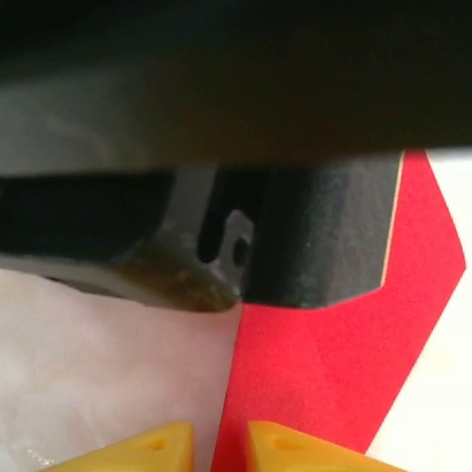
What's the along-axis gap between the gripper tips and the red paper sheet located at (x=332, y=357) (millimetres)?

46 millimeters

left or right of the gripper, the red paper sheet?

right

